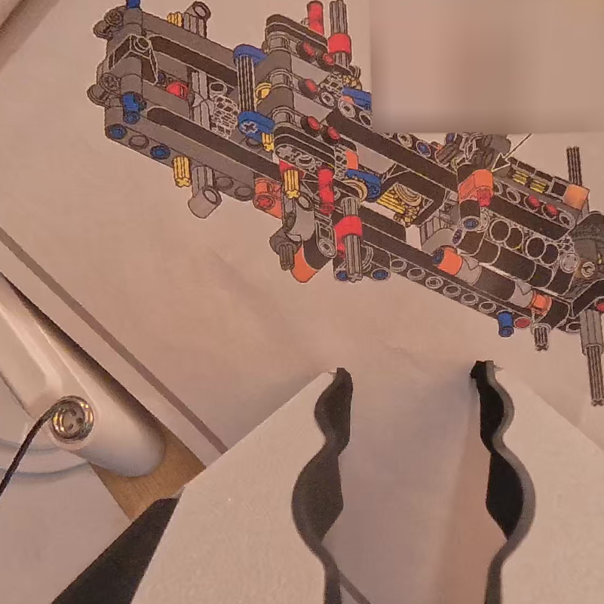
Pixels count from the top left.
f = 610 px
the spot at pixel (71,512) farther than the spot at pixel (318,259) by (millimetres) ... 154
the spot at pixel (322,127) camera depth (millimetres) ... 161
farther object (the spot at pixel (197,202) | the spot at pixel (594,374)) ... spot at pixel (197,202)
the spot at pixel (164,379) camera range (millimetres) ... 157
distance the spot at pixel (322,127) to the spot at pixel (4,78) (millimetres) ... 81
camera range to the spot at pixel (4,78) (millimetres) ... 182
